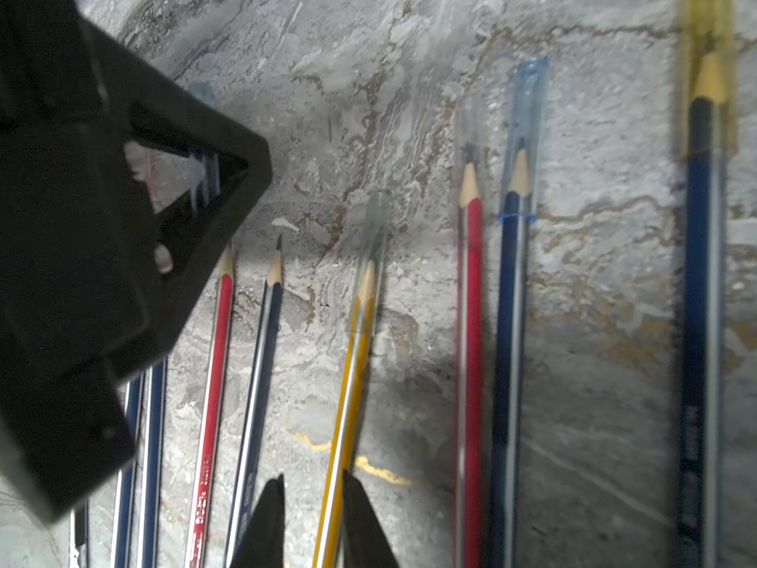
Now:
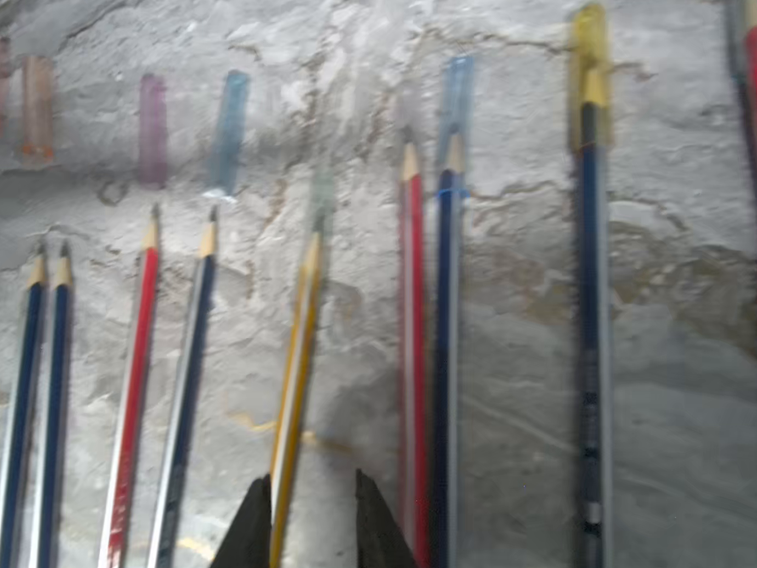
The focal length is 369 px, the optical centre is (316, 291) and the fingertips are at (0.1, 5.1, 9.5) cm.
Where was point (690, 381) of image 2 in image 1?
out of view
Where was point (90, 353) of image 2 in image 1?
[182, 364]
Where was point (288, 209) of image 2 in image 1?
[346, 235]
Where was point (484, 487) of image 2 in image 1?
[550, 544]
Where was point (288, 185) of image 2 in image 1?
[346, 212]
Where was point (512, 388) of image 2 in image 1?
[587, 439]
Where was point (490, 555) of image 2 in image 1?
out of view
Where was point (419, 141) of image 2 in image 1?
[483, 158]
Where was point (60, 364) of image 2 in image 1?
[160, 371]
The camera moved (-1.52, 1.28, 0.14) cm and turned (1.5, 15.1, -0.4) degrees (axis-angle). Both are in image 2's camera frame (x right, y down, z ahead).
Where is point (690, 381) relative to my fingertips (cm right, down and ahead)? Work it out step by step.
In image 1: out of view, so can't triangulate
Depth by eye ≈ 10.2 cm
Right of the camera ≈ 10.4 cm
Down from the camera ≈ 2.3 cm
From the fingertips = (right, down, depth) − fingertips = (10.4, 2.3, 10.2) − (0.1, 5.1, 9.5) = (10.3, -2.8, 0.7) cm
Between the fingers? no
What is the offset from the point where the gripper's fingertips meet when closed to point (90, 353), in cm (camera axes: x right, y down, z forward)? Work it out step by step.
In image 1: (182, 364)
Lens distortion: small
Corrected for the turn = (182, 364) rotated by (-1.5, -15.1, 0.4) degrees = (55, 384)
Shift in x = 55 − 90 = -35 px
Pixels from centre = 55 − 316 = -261 px
Depth = (focal length × move right − pixels from centre × move ahead) ÷ shift = (369 × (-1.52) − (-261) × 0.14) ÷ (-35) = (-560.88 − (-36.54)) ÷ (-35) = -524.34 ÷ (-35) = 15.0 cm
Right of the camera ≈ -9.2 cm
Down from the camera ≈ 2.3 cm
From the fingertips = (right, down, depth) − fingertips = (-9.2, 2.3, 15.0) − (0.1, 5.1, 9.5) = (-9.3, -2.8, 5.5) cm
Between the fingers? no
